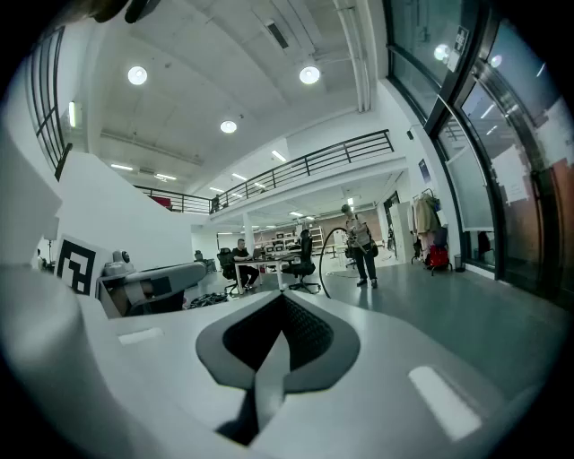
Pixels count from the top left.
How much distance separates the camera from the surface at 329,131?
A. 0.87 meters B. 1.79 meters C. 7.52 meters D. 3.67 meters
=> D.
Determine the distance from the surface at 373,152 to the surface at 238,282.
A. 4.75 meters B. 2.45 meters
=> A.
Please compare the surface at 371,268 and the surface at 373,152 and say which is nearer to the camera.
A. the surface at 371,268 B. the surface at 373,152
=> A.
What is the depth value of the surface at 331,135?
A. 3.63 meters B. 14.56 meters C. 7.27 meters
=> A.
